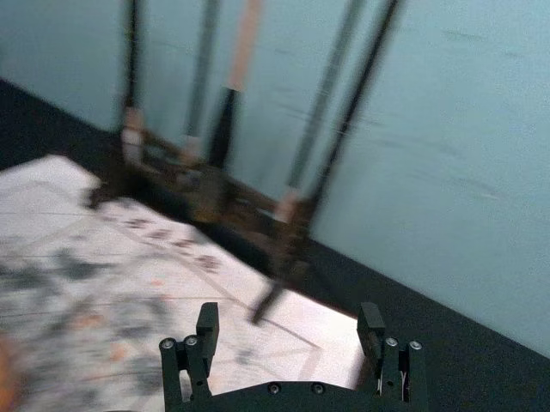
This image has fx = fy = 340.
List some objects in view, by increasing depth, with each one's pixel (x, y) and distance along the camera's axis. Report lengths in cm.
1. long thin stick: [210, 17], 28.3 cm
2. long thin stick: [222, 137], 30.7 cm
3. long thin stick: [284, 209], 31.1 cm
4. long thin stick: [280, 263], 32.3 cm
5. long thin stick: [131, 139], 38.3 cm

